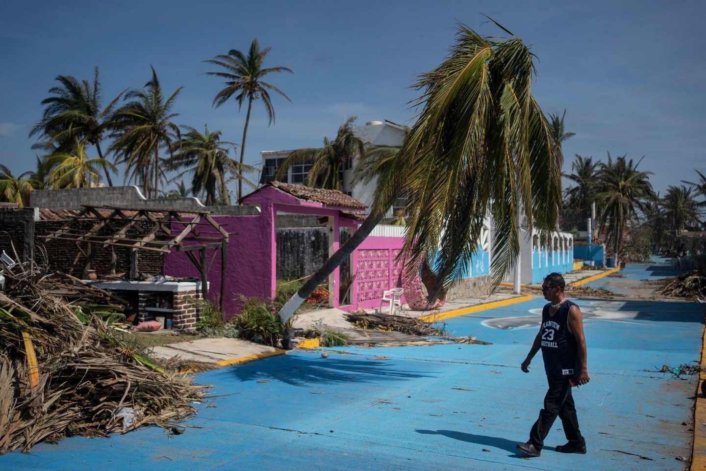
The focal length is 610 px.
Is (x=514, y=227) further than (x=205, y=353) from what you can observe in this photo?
No

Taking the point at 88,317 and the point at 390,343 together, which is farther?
the point at 390,343

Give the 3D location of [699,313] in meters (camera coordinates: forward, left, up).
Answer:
(20.28, -11.48, -2.57)

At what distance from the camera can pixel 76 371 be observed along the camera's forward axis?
21.7ft

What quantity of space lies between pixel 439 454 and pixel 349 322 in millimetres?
9490

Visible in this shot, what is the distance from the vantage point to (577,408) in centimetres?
782

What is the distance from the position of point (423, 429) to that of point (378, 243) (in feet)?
42.4

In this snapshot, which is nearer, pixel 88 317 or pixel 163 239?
pixel 88 317

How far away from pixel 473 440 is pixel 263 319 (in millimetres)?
6656

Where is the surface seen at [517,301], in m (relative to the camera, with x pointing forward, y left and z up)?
(25.06, -6.75, -2.70)

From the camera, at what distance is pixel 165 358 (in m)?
9.38

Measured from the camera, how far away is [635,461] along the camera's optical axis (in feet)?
18.9

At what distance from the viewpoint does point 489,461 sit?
573cm

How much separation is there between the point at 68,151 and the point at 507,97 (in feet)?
107

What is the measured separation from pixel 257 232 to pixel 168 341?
4.04 meters

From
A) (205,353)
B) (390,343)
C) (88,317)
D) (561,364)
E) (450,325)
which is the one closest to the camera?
(561,364)

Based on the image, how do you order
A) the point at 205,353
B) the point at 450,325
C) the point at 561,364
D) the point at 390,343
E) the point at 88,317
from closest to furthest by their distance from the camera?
the point at 561,364 → the point at 88,317 → the point at 205,353 → the point at 390,343 → the point at 450,325

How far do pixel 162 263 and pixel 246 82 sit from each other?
2134cm

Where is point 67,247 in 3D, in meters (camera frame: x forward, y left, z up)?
(16.39, 7.63, -0.32)

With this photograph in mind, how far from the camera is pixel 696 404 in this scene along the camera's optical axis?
7.88 metres

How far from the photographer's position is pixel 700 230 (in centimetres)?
6675

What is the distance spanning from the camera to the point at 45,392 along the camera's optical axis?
634 centimetres

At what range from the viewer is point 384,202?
9039 mm
